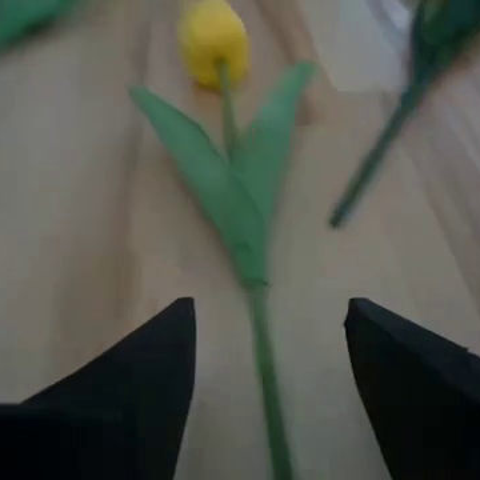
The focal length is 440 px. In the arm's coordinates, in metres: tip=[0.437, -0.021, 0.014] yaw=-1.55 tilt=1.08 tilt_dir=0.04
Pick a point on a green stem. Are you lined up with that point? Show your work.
Green stem: pixel (276, 432)
Going straight down, the gripper lands at: (274, 359)
Gap right in the image ≈ 0.000 m
Gap up in the image ≈ -0.020 m
Image right, in the arm's axes = (cos(yaw), sin(yaw)) = (cos(-1.55), sin(-1.55)) = (0.021, -1.000)
Image up, in the arm's axes = (-sin(yaw), cos(yaw)) = (1.000, 0.021)
Move = gap right * image right + gap up * image up = 0.000 * (0.021, -1.000) + (-0.020) * (1.000, 0.021) = (-0.020, 0.000) m
Target = tip + move = (0.437, -0.021) + (-0.020, 0.000) = (0.417, -0.021) m
Distance to move = sqrt((-0.020)^2 + 0.000^2) = 0.02000 m
Lined up (within 0.02 m)? 0.02000 >= 0.02, so no
